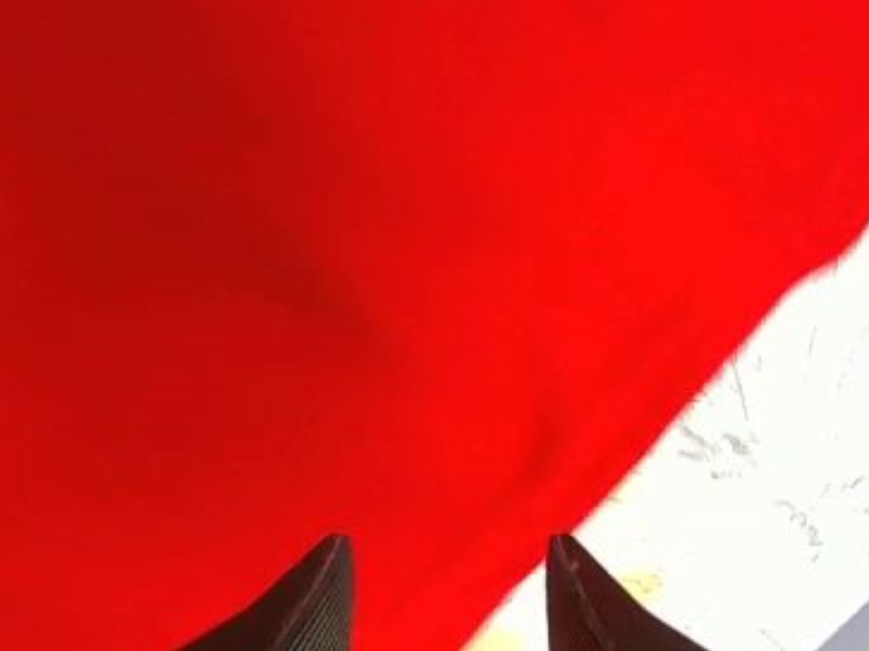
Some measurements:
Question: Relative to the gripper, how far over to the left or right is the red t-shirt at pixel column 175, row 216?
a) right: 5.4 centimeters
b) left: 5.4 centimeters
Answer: b

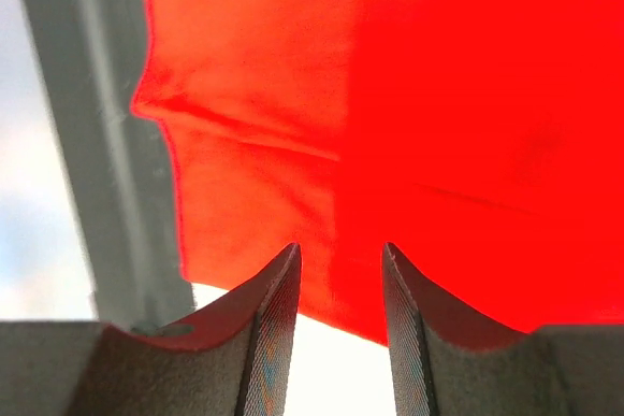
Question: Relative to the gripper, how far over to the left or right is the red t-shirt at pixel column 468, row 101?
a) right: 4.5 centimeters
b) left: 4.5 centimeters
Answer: a

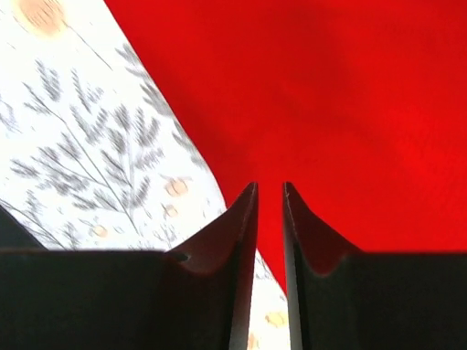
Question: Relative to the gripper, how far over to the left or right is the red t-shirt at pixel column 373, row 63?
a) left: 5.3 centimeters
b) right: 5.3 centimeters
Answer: b

